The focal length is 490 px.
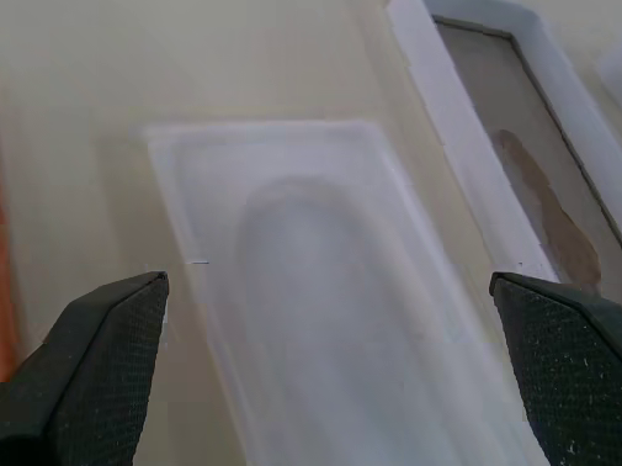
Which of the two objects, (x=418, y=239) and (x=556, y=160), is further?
(x=556, y=160)

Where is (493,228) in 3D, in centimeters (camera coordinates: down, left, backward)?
(-0.2, -7.5, -20.3)

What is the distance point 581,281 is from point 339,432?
14.1 centimetres

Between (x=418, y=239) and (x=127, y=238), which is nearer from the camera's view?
(x=127, y=238)

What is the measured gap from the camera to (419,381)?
0.527 feet

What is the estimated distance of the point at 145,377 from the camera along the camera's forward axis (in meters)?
0.085

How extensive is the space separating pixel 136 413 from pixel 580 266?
21.1 centimetres

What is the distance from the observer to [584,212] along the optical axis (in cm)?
24.9

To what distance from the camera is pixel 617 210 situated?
24.9 centimetres

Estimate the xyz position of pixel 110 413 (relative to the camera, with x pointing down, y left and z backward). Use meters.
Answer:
(0.026, 0.029, -0.068)

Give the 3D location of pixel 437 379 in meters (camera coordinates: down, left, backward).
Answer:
(0.049, -0.043, -0.164)

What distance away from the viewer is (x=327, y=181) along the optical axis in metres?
0.184

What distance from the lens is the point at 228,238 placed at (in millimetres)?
152

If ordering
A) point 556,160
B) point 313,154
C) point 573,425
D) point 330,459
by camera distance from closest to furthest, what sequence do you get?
point 573,425
point 330,459
point 313,154
point 556,160

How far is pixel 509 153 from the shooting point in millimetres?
242

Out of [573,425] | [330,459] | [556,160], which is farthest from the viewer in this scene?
[556,160]

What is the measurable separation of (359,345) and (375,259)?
34 mm

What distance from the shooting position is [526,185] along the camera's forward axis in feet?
0.772

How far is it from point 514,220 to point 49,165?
0.554 feet

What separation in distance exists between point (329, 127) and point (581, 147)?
0.153 meters

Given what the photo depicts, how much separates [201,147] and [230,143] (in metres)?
0.012

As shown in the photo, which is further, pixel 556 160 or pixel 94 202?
pixel 556 160

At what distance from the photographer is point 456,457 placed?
153 millimetres
